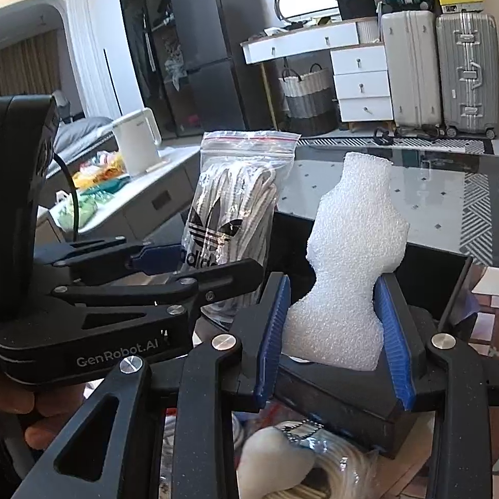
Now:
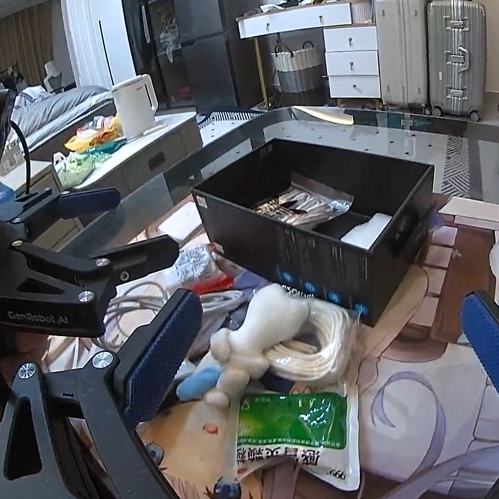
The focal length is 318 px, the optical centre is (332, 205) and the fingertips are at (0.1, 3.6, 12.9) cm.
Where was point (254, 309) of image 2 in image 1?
[249, 458]
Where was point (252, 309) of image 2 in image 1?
[247, 457]
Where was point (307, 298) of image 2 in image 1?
[315, 431]
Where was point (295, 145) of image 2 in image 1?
[304, 223]
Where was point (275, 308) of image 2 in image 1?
[272, 457]
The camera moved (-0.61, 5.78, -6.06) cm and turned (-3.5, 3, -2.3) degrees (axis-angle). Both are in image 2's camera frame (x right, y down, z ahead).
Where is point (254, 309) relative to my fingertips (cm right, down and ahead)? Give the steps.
In image 1: (249, 458)
Lens distortion: too large to triangulate
Depth by eye ≈ 18.5 cm
Right of the camera ≈ -4.8 cm
Down from the camera ≈ 6.5 cm
From the fingertips = (right, down, depth) - fingertips = (-4.8, 6.5, 18.5) - (0.1, 3.6, 12.9) = (-4.9, 2.9, 5.6) cm
Would the fingertips close on that exact spot? no
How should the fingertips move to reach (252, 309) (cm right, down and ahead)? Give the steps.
In image 1: (247, 457)
Lens distortion: too large to triangulate
Depth by eye ≈ 18.6 cm
Right of the camera ≈ -5.0 cm
Down from the camera ≈ 6.5 cm
From the fingertips = (right, down, depth) - fingertips = (-5.0, 6.5, 18.6) - (0.1, 3.6, 12.9) = (-5.1, 2.9, 5.7) cm
Would the fingertips close on that exact spot? no
